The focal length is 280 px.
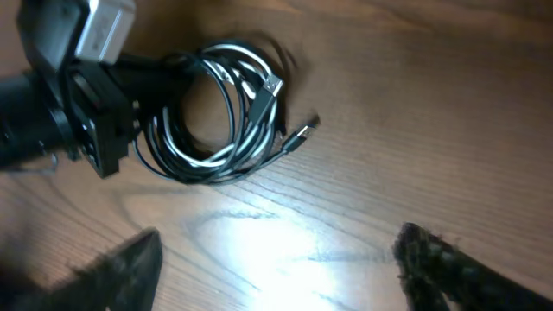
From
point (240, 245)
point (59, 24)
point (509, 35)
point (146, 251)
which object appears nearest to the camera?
point (146, 251)

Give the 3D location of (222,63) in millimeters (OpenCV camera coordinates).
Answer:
(-44, -78, 240)

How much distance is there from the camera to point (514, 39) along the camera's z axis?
0.644 ft

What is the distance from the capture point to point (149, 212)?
0.297 metres

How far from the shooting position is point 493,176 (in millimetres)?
207

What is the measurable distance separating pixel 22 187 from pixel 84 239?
111mm

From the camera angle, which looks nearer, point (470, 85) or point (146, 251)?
point (146, 251)

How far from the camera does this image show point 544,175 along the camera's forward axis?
0.650 ft

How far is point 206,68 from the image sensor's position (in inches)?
9.64

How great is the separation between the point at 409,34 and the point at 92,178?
0.347 meters

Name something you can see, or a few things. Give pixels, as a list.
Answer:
- cables (216, 168)

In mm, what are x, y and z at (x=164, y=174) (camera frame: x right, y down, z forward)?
(-112, 20, 287)

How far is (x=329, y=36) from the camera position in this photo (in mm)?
231

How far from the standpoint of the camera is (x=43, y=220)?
34.2 centimetres

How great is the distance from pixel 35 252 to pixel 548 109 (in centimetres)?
53.9

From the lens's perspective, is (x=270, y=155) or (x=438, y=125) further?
(x=270, y=155)

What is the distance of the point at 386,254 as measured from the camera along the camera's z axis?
0.233 meters

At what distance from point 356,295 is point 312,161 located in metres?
0.124
